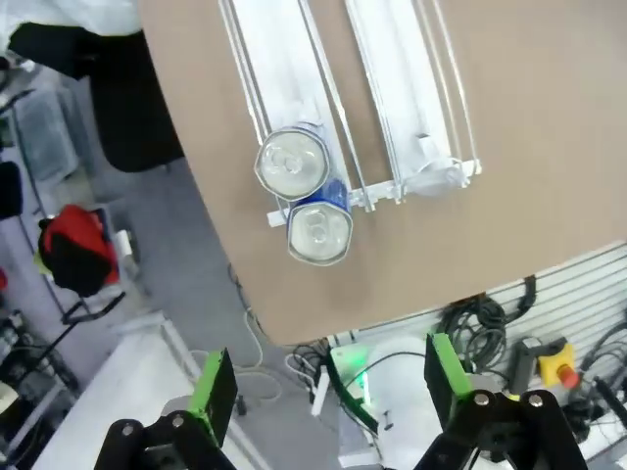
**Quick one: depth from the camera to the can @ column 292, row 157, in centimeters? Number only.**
23.8

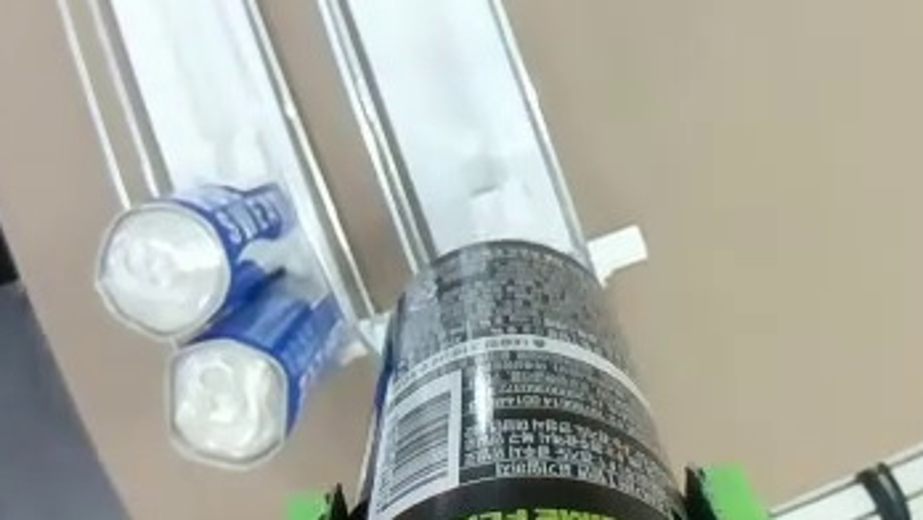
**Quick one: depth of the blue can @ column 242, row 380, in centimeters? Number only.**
34.2

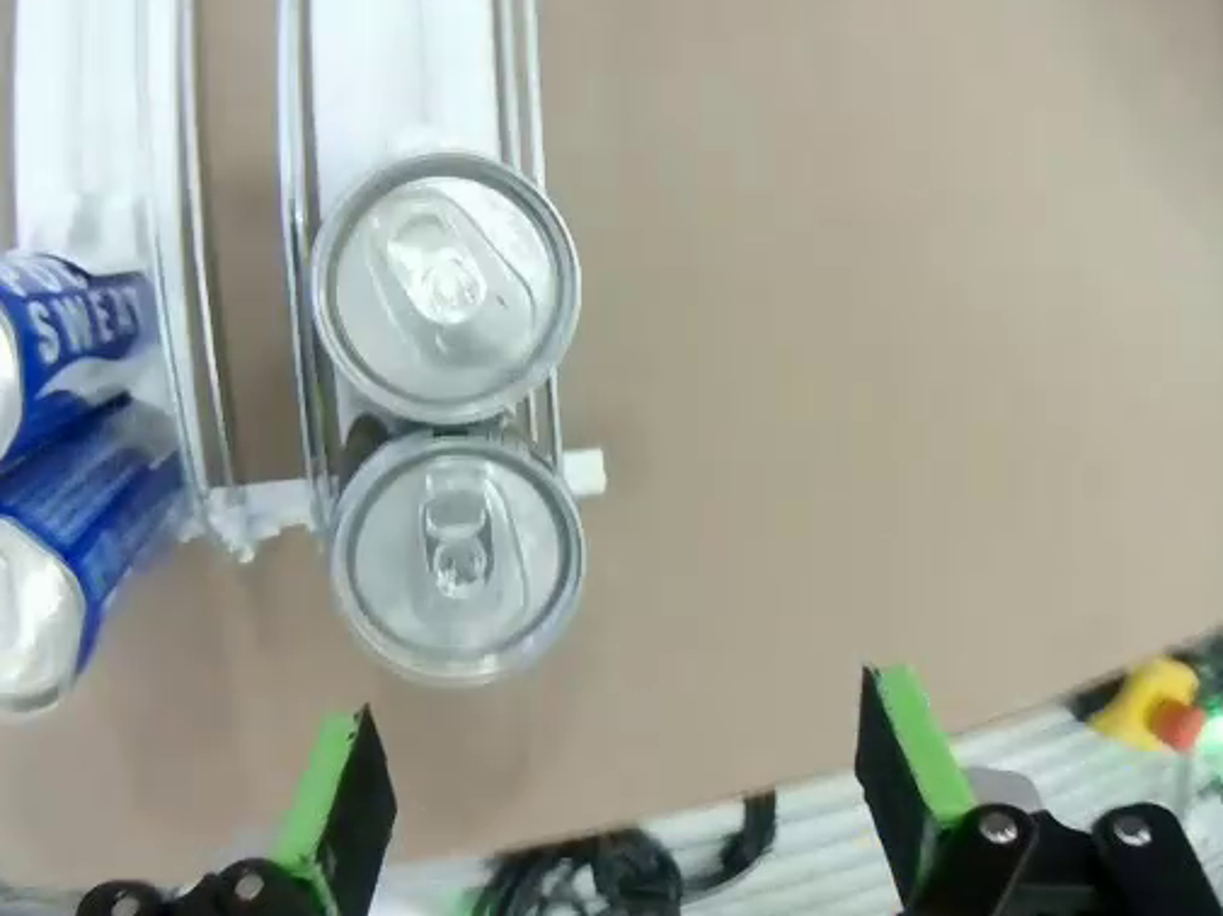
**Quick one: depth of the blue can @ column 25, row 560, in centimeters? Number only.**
16.5

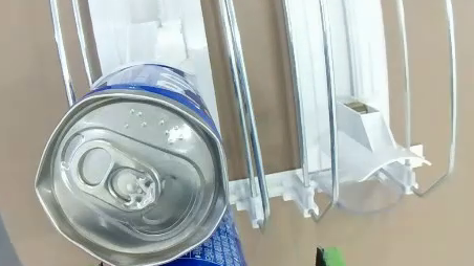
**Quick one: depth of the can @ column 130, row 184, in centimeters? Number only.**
9.8

